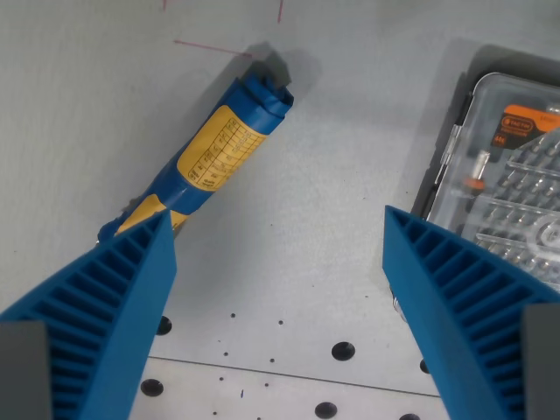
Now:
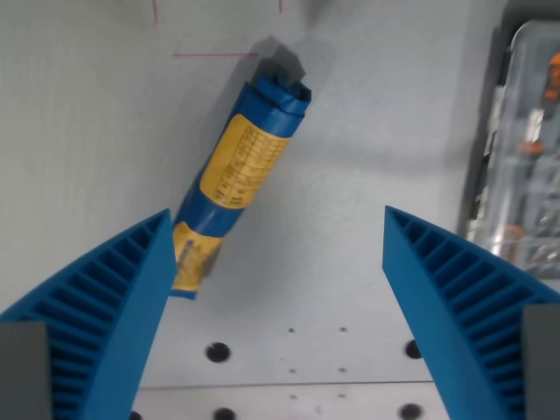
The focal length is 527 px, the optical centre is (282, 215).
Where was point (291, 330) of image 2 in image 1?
[233, 315]
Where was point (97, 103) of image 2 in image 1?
[92, 69]
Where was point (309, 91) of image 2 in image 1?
[292, 97]
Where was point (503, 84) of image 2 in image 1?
[461, 124]
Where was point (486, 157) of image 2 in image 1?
[436, 185]
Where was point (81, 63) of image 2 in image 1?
[85, 29]
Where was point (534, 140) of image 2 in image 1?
[478, 178]
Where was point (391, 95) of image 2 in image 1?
[363, 116]
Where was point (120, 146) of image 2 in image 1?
[105, 113]
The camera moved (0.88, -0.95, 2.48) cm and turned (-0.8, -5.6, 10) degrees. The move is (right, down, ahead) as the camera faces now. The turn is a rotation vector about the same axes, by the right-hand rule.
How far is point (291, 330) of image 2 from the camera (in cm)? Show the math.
Same point in image 1: (233, 315)
Lens distortion: small
Without the rotation = (233, 315) rotated by (0.8, 5.6, -10) degrees = (302, 310)
Shift in y = 310 - 330 = -20 px
Pixels from centre = 310 - 215 = 95 px
Depth = (focal length * move down - pixels from centre * move ahead) / shift = (527 * (-0.95) - 95 * 2.48) / (-20) = (-500.65 - 235.6) / (-20) = -736.25 / (-20) = 36.8 cm
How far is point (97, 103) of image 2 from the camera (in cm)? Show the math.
Same point in image 1: (92, 69)
Lens distortion: small
Without the rotation = (92, 69) rotated by (0.8, 5.6, -10) degrees = (125, 96)
Shift in x = 125 - 97 = 28 px
Pixels from centre = 125 - 282 = -157 px
Depth = (focal length * move right - pixels from centre * move ahead) / shift = (527 * 0.88 - (-157) * 2.48) / 28 = (463.76 - (-389.36)) / 28 = 853.12 / 28 = 30.5 cm
